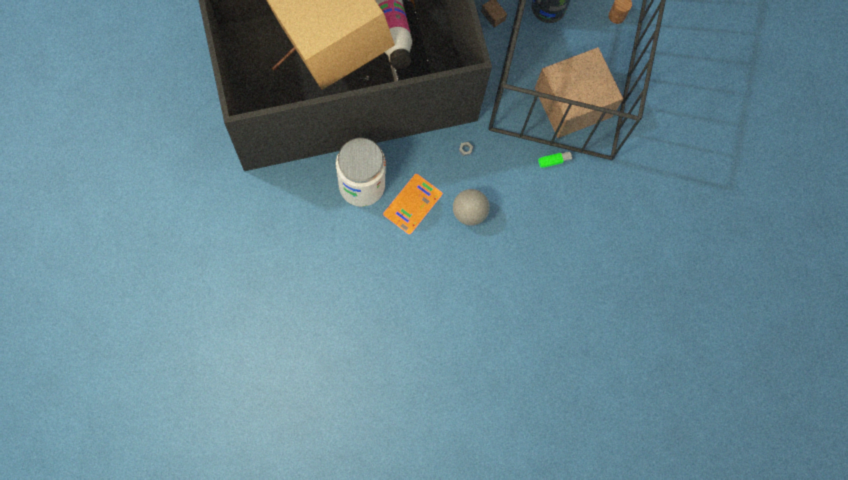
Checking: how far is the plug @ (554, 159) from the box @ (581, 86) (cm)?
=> 12
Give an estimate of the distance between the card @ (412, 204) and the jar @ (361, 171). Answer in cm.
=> 15
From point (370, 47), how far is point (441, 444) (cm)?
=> 59
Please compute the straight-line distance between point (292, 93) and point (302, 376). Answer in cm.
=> 45
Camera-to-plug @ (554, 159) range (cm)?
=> 167
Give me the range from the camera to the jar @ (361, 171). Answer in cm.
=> 152
